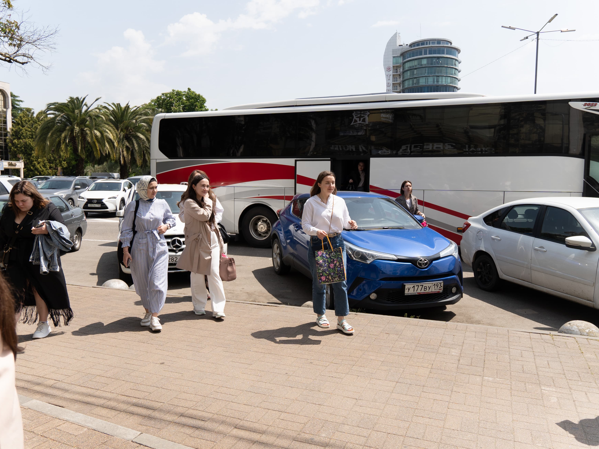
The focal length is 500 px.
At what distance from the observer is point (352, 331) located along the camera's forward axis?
568 cm

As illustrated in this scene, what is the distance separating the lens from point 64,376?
176 inches

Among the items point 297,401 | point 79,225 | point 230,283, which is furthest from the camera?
point 79,225

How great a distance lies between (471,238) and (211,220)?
15.7ft

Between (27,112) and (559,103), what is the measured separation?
7688cm

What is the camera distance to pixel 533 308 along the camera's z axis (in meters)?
7.46

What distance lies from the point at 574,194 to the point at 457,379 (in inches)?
287

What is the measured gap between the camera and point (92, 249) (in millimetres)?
12830

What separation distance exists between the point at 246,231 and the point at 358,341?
7911 mm

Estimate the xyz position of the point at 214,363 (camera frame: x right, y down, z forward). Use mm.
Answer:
(-810, 1326, 4772)

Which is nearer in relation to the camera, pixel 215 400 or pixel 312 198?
pixel 215 400

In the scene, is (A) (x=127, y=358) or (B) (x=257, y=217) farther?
(B) (x=257, y=217)

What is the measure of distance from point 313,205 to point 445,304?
7.72ft

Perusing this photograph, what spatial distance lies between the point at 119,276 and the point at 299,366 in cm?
592

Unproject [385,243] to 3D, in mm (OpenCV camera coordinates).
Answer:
(1172, 259, 6915)

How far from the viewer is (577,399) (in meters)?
4.04

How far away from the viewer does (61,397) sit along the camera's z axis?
4044 mm

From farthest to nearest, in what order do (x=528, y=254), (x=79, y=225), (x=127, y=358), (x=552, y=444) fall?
(x=79, y=225) → (x=528, y=254) → (x=127, y=358) → (x=552, y=444)

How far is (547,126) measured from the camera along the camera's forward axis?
1039 cm

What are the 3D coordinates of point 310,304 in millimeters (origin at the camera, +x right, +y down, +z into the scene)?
(155, 1124, 7099)

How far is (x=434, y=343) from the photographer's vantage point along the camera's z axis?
17.7ft

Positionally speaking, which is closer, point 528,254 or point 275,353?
point 275,353

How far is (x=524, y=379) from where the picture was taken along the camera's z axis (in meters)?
4.45
